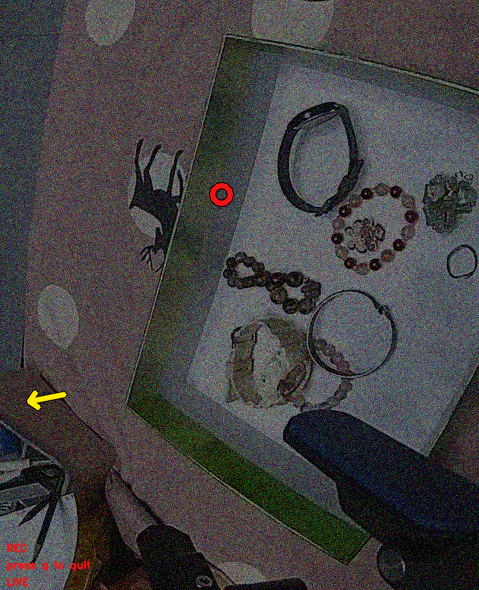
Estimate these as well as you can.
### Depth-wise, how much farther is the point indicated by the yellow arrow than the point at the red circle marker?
164 mm

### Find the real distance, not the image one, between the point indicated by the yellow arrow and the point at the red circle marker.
329 mm

